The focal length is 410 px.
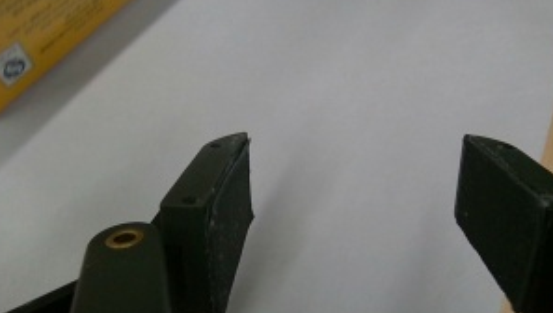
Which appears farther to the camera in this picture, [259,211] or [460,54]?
[460,54]

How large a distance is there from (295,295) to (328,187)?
42 mm

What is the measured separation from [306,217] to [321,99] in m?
0.05

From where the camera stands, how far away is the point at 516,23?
8.02 inches

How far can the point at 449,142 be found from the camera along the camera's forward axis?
17.2 centimetres

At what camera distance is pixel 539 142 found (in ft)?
0.58

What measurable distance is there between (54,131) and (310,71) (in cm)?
10.0

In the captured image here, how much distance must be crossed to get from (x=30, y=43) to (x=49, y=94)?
0.061ft

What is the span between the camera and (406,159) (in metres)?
0.17

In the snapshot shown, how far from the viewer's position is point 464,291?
14.9 centimetres

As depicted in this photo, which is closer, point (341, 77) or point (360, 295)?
point (360, 295)

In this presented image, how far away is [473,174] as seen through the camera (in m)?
0.09

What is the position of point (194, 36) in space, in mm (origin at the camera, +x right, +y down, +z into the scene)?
(-34, -50, 173)

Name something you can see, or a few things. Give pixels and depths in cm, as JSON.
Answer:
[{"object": "box", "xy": [34, 19], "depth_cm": 14.2}]

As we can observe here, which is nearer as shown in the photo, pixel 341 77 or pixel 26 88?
pixel 26 88

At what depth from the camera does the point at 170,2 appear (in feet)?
0.58

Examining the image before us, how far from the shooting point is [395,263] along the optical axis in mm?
149

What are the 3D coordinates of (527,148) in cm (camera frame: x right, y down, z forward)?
(11.6, -0.4, 17.6)
